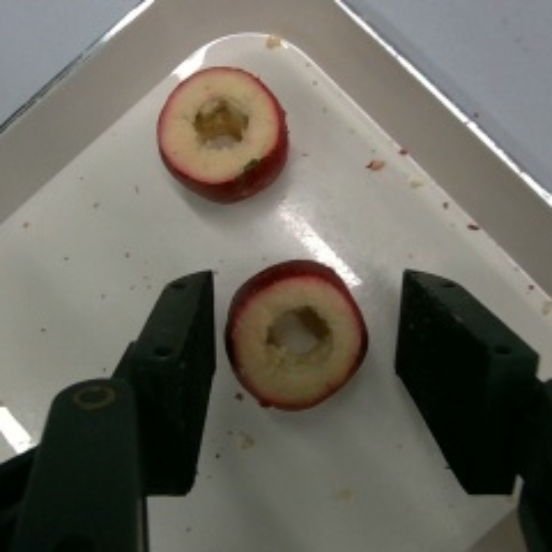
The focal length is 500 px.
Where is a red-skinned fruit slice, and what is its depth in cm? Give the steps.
Location: (295, 327)
Opposite edges: (262, 271), (326, 399)
Apparent size = √((326 − 262)² + (399 − 271)²) = 143 px
True size ≈ 2.8 cm
Depth = focal length × true size ÷ apparent size = 500 × 2.8 ÷ 143 = 9.8 cm
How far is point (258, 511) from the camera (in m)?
0.115
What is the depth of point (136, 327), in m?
0.123
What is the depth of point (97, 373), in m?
0.123
